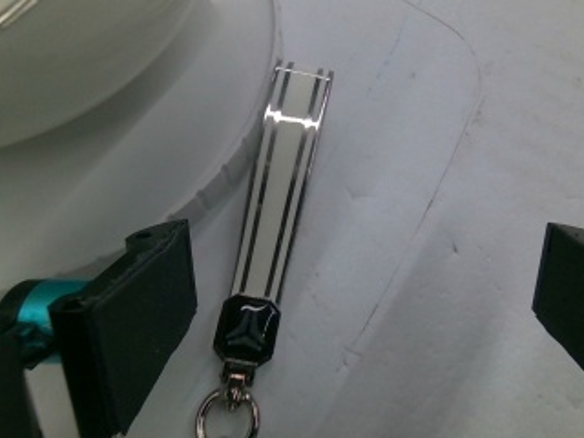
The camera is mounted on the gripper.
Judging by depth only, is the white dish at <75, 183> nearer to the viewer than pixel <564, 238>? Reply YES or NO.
NO.
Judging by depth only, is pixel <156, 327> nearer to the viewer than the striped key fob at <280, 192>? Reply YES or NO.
YES.
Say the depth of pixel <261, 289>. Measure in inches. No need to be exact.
Somewhere near 4 in.
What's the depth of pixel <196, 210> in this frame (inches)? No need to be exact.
Roughly 5 in from the viewpoint.
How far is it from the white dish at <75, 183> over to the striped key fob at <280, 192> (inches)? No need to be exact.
Roughly 2 in in a straight line.
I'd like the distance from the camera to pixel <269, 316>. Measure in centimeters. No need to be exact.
About 11 cm.
